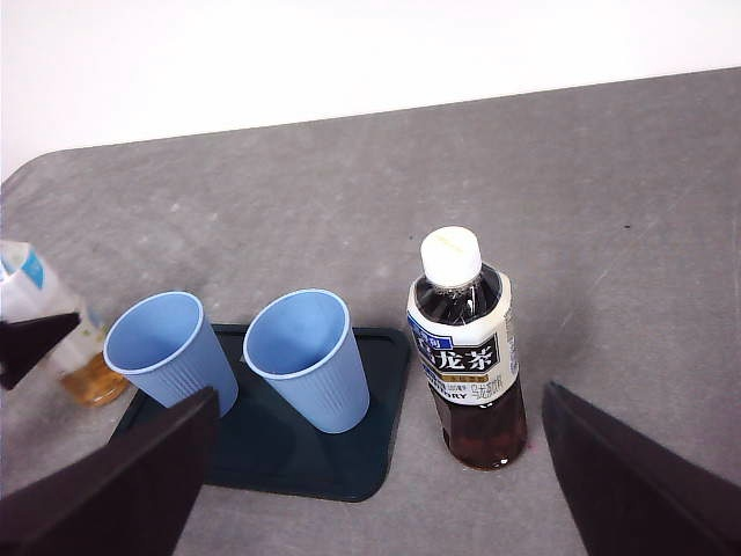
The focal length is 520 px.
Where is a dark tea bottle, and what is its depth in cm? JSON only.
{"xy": [459, 309], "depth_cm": 28.0}
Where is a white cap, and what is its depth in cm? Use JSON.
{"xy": [452, 255], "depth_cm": 26.8}
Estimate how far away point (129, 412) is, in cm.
50.4
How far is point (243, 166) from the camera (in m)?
0.78
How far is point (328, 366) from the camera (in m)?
0.37
